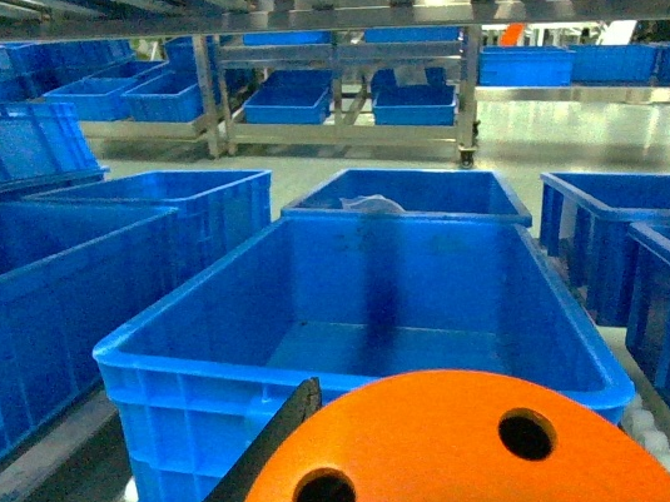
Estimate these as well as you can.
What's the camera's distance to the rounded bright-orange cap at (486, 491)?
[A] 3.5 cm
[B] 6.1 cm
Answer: B
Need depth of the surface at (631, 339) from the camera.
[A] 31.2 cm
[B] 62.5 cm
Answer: B
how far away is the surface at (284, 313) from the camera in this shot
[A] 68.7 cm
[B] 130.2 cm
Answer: A
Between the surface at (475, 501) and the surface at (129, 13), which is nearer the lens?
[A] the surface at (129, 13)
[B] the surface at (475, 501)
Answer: B
